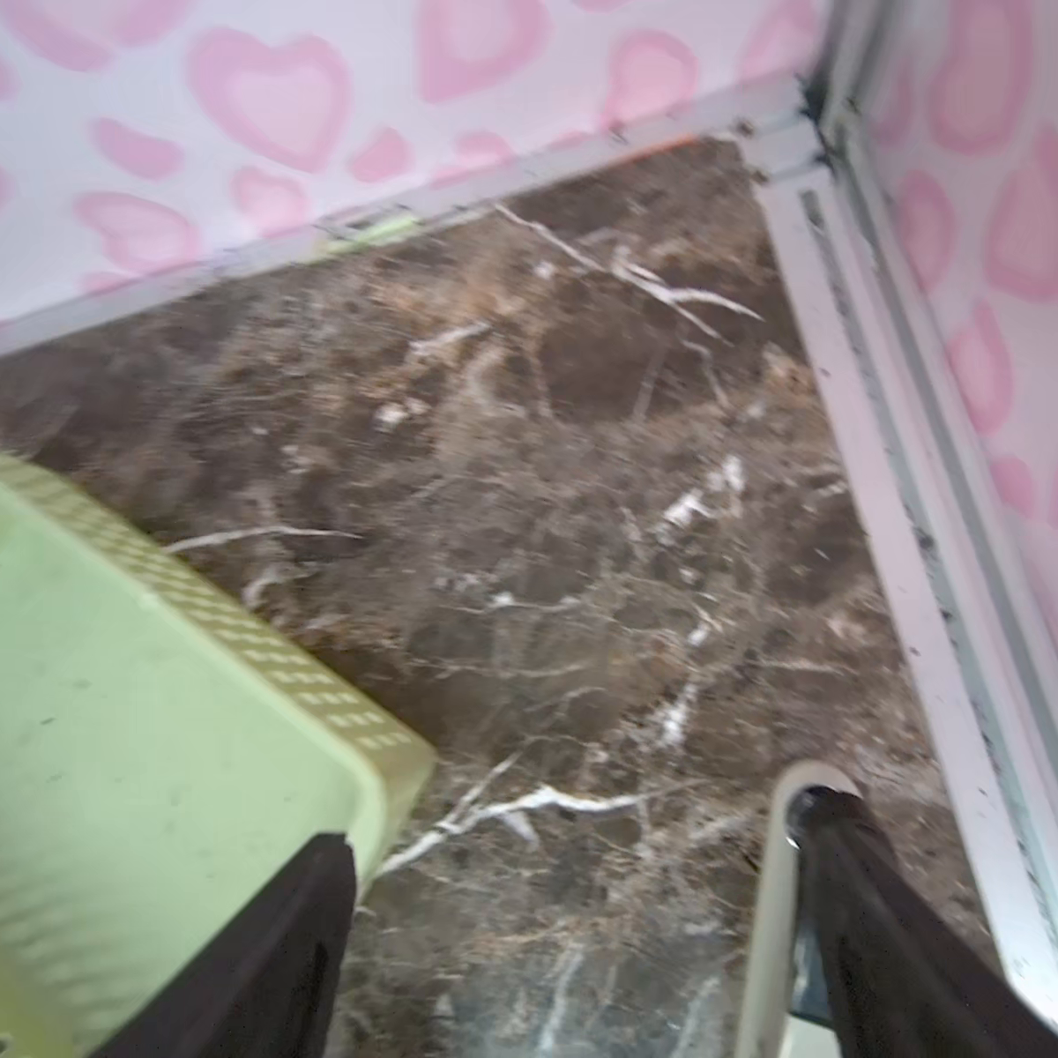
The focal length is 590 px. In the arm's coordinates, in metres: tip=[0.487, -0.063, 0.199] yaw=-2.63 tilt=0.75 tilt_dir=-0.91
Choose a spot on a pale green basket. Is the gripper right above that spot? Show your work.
Pale green basket: at (42, 755)
Spot straight below the gripper: (629, 767)
Gap right in the image ≈ -0.296 m
Gap up in the image ≈ -0.001 m
Image right, in the arm's axes = (cos(yaw), sin(yaw)) = (cos(-2.63), sin(-2.63)) = (-0.872, -0.490)
Image up, in the arm's axes = (-sin(yaw), cos(yaw)) = (0.490, -0.872)
Move = gap right × image right + gap up × image up = -0.296 × (-0.872, -0.490) + (-0.001) × (0.490, -0.872) = (0.258, 0.146) m
Target = tip + move = (0.487, -0.063) + (0.258, 0.146) = (0.745, 0.083) m
Length of the move = √(0.258² + 0.146²) = 0.296 m
Lined up (within 0.02 m)? 0.296 ≥ 0.02, so no
